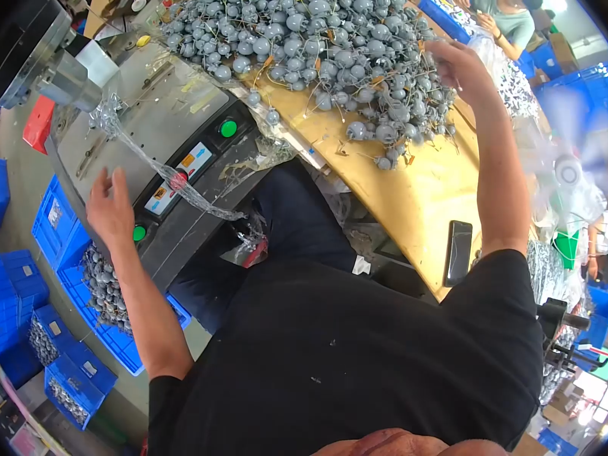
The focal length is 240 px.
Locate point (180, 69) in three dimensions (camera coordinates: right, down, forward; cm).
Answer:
(-25.5, -33.4, 35.5)

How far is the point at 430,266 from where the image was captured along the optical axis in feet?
1.504

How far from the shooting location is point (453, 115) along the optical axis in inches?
18.05

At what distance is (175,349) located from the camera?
303 mm

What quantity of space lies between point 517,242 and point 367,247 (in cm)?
105.1

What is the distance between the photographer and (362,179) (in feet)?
1.405

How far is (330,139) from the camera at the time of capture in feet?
1.379

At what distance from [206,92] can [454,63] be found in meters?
0.429

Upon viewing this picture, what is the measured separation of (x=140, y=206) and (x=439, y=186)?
624mm

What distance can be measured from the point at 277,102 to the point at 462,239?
0.507 metres

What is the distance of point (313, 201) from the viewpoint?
1.718 feet

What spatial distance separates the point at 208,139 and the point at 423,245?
0.491 m

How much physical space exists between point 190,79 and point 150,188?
0.232 metres

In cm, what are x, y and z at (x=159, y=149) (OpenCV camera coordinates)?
(-27.0, -15.0, 36.1)

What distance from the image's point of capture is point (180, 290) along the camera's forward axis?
490 millimetres

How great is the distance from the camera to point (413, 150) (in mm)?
445

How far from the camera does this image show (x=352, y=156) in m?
0.422

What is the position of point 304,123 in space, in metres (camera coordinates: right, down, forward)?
(0.002, -0.200, 0.417)
